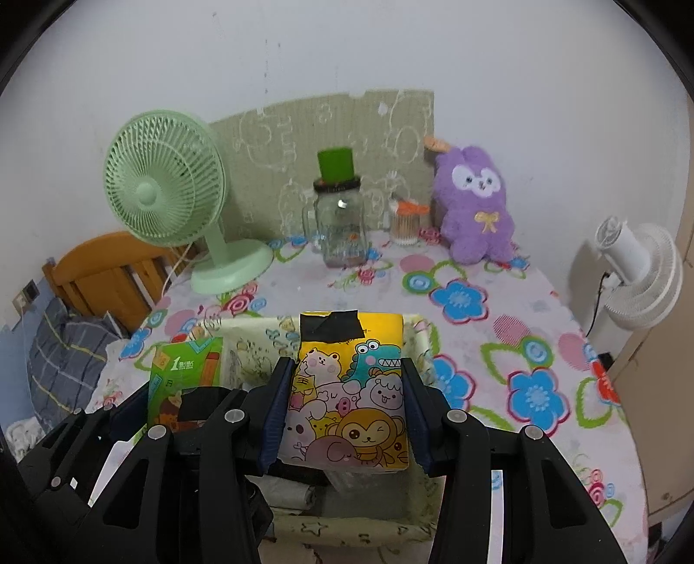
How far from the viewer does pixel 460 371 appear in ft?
0.832

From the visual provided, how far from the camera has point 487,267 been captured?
0.389m

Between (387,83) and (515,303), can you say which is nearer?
(515,303)

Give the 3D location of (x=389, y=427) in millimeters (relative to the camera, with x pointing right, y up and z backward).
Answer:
(16, -48, -89)

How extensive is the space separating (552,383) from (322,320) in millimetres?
266

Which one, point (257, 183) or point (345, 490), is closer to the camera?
point (345, 490)

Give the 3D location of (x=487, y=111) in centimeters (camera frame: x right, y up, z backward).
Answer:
(26.8, 35.1, -35.9)

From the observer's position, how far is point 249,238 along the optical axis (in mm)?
561

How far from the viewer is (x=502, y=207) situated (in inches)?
14.58

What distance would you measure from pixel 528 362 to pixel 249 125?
0.580 meters

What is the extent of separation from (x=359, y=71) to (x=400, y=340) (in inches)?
18.45

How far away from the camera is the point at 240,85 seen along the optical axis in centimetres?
35.2

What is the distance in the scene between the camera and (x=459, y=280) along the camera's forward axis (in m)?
0.371

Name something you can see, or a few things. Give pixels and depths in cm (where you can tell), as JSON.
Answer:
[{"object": "yellow cartoon pack", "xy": [347, 408], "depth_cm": 9.5}, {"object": "pale fabric basket", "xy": [347, 527]}, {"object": "flowered tablecloth", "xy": [498, 330], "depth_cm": 28.7}]

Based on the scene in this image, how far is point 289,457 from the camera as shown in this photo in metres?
0.086

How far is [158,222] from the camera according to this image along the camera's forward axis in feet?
0.970

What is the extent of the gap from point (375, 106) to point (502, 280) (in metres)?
0.364

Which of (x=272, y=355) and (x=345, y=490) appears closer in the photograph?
(x=345, y=490)
